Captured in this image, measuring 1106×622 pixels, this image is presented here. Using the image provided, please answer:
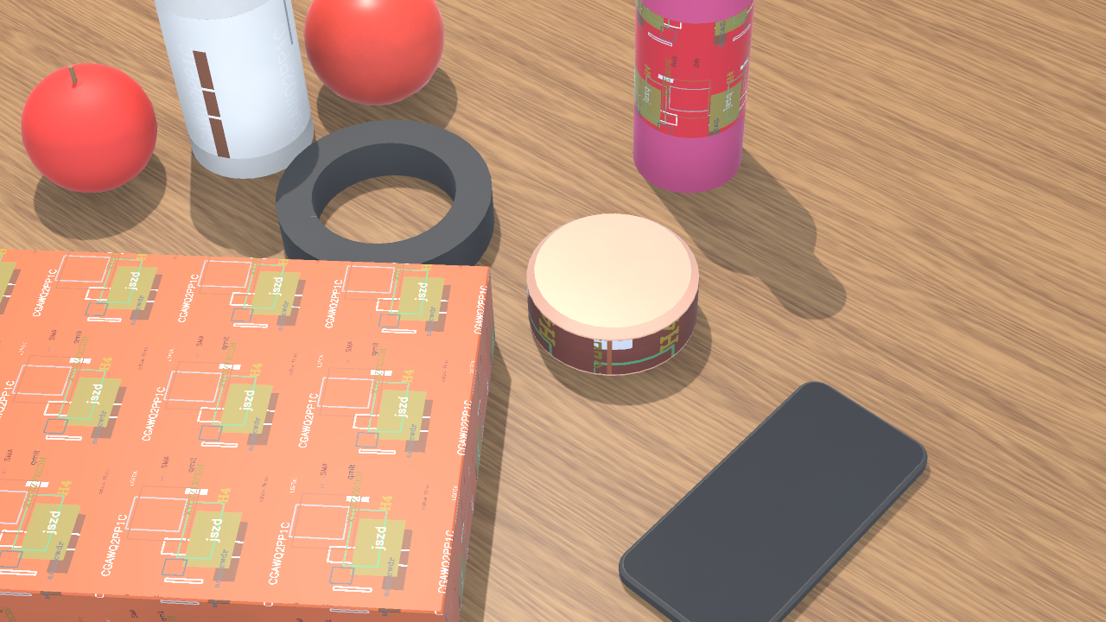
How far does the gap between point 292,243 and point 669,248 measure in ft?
0.633

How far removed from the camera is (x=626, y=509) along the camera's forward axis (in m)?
0.744

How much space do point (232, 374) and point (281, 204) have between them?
143mm

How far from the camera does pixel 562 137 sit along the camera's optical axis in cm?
91.4

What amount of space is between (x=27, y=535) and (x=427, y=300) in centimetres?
20.6

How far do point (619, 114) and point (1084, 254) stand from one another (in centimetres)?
26.5

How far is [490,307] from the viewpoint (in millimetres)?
784

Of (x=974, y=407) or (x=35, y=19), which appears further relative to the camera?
(x=35, y=19)

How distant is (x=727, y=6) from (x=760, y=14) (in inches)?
7.81

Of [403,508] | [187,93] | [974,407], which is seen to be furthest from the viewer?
[187,93]

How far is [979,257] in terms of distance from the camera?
0.845 metres

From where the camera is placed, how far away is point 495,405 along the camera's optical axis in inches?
30.96

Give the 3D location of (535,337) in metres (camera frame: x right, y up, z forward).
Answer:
(-0.009, -0.013, 0.810)

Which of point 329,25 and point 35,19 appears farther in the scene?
point 35,19

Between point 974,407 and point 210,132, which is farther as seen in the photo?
point 210,132

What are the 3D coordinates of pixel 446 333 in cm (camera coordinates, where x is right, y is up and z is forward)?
(-4.9, -1.1, 74.6)

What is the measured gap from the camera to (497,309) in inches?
32.61

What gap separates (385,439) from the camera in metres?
0.706

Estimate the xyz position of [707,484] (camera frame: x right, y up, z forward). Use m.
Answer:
(0.070, -0.079, 0.742)

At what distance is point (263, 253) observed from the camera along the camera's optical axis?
0.859 metres

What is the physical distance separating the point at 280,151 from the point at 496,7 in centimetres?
18.3

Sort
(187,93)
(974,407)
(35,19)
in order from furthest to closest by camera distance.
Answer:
(35,19) > (187,93) > (974,407)

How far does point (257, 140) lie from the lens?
2.883ft
